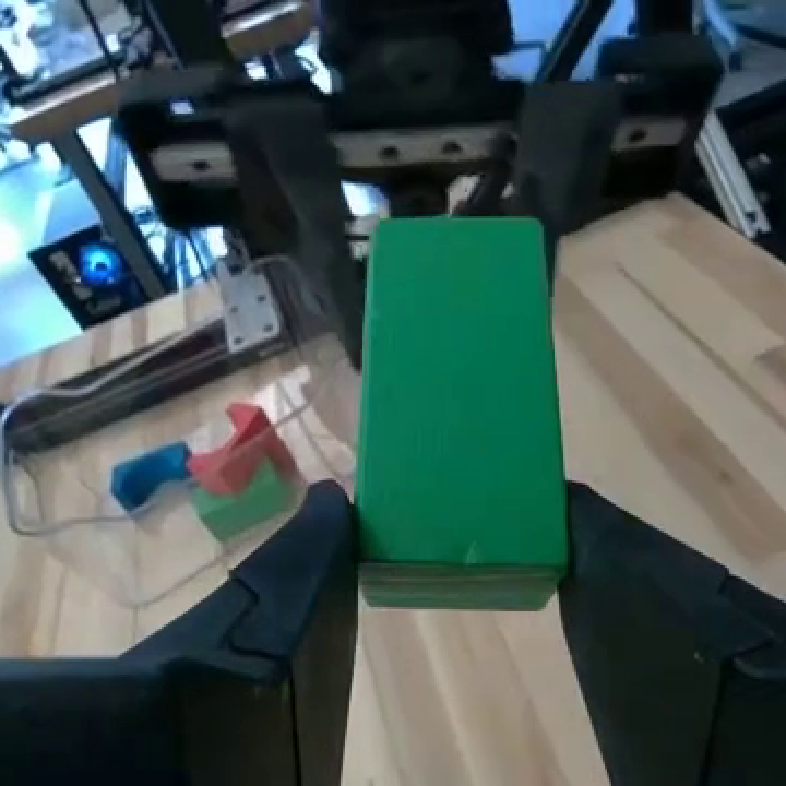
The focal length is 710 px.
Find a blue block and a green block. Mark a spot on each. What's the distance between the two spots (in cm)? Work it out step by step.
Blue block: pixel (149, 470), depth ≈ 56.3 cm
Green block: pixel (232, 514), depth ≈ 49.9 cm
Gap across the image ≈ 8.4 cm
Depth gap = 56.3 − 49.9 = 6.4 cm
Total distance = √(gap across the image² + depth gap²) = √(8.4² + 6.4²) = 10.6 cm
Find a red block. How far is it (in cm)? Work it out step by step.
Location: (221, 468)
Edge pixels: (189, 461), (275, 437)
Span in pixels = √((275 − 189)² + (461 − 437)²) = 89 px
True span ≈ 6.2 cm
Distance = focal length × true span / span in pixels = 710 × 6.2 / 89 = 49.5 cm
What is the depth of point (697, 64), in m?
0.208
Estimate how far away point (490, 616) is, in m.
0.411
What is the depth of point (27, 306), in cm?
299.3
